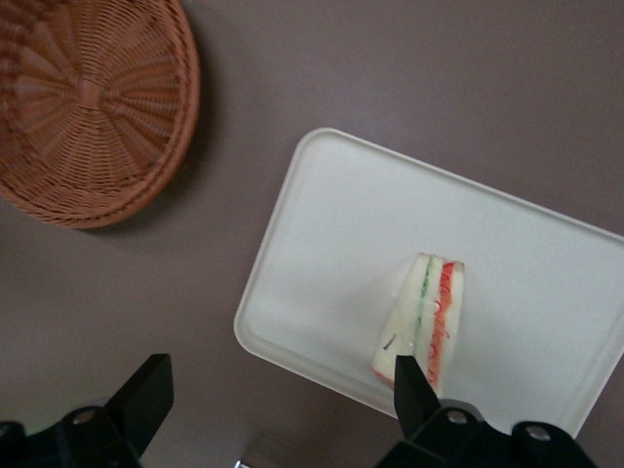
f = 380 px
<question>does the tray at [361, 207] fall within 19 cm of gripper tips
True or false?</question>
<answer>false</answer>
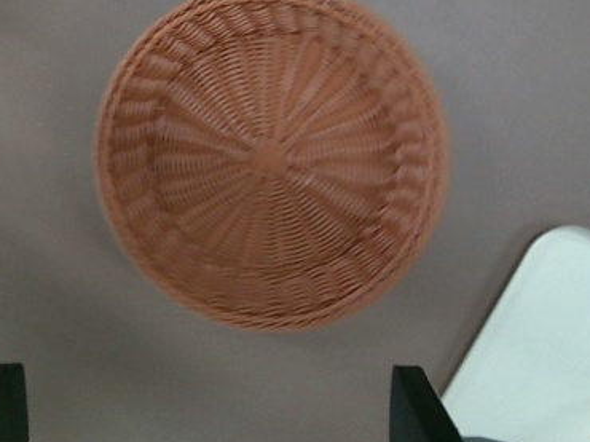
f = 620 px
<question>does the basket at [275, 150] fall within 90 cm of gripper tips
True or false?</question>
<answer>true</answer>
